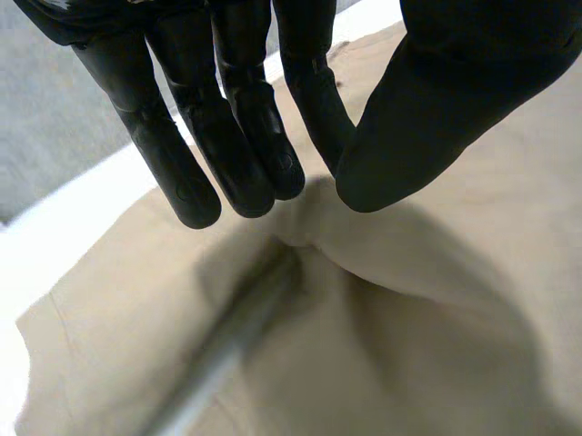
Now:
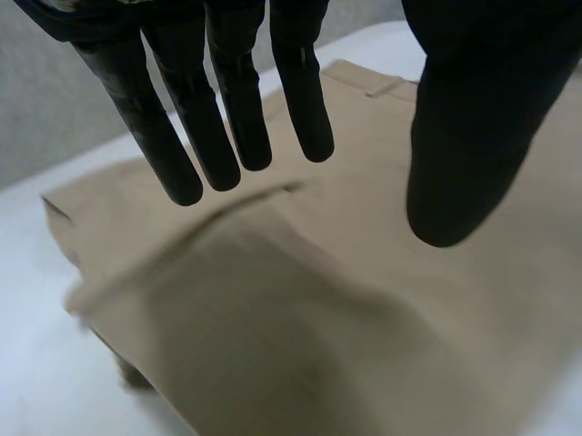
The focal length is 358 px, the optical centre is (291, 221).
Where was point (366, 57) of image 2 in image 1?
out of view
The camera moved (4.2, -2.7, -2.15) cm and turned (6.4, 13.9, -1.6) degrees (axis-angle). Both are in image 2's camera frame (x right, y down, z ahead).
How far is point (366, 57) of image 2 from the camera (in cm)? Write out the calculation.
In image 1: out of view, so can't triangulate
Depth ~ 77.7 cm
